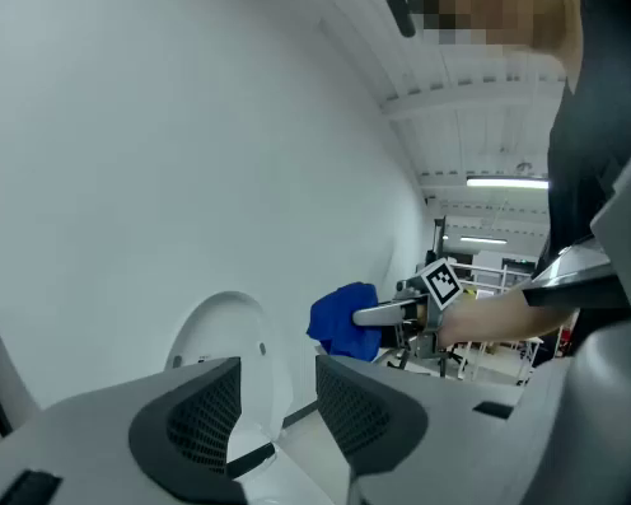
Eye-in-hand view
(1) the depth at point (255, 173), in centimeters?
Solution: The camera is 57.2 cm from point (255, 173).
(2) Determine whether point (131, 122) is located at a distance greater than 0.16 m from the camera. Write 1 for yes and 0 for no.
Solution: 1
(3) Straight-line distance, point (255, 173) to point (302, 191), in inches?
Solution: Straight line: 8.7 in.
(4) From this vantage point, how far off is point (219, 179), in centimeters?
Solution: Maybe 48.1 cm.
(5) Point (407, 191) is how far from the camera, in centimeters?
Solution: 191.9 cm from the camera.
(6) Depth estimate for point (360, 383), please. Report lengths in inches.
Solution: About 3.1 in.
